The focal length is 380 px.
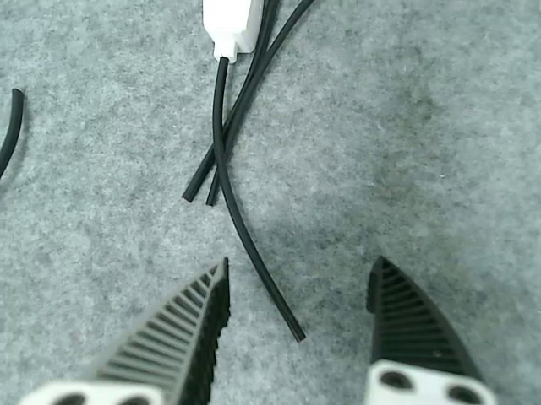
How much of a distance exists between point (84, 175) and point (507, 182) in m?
0.186

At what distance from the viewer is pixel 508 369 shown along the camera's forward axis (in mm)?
145

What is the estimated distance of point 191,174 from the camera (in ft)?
0.566

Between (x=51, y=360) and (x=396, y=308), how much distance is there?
5.65 inches

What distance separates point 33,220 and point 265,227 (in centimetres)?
10.6

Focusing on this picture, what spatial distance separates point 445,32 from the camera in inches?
6.94

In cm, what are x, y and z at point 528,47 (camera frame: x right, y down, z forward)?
(11.8, -7.0, 17.2)

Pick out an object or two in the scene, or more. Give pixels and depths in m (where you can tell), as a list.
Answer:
- black cable (254, 254)
- white connector (230, 25): 0.161 m

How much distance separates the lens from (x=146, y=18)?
191 millimetres

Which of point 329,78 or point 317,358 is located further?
point 329,78

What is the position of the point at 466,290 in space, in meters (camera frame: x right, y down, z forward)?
(0.079, 0.035, 0.152)

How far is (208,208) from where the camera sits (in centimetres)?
16.8

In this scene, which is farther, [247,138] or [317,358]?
[247,138]

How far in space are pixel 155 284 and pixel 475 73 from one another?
0.553ft

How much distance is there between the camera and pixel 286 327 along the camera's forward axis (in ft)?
0.509

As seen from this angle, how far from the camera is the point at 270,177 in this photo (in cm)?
16.9

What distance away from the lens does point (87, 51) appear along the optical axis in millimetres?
190
